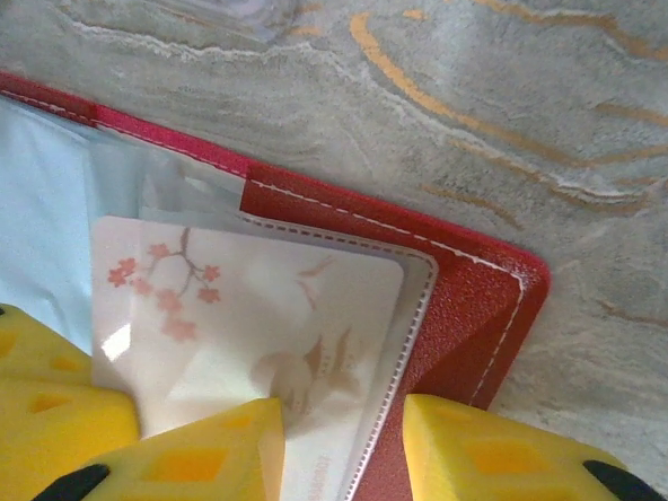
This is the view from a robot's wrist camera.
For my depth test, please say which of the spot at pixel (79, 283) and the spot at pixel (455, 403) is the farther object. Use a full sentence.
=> Comparing the spot at pixel (79, 283) with the spot at pixel (455, 403), the object at greater depth is the spot at pixel (79, 283).
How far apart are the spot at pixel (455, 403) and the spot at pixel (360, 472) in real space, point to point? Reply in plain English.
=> Straight-line distance, the spot at pixel (455, 403) to the spot at pixel (360, 472): 30 millimetres.
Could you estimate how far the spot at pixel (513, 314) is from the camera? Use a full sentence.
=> The range from the camera to the spot at pixel (513, 314) is 78 millimetres.
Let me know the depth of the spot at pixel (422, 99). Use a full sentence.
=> The estimated depth of the spot at pixel (422, 99) from the camera is 71 millimetres.
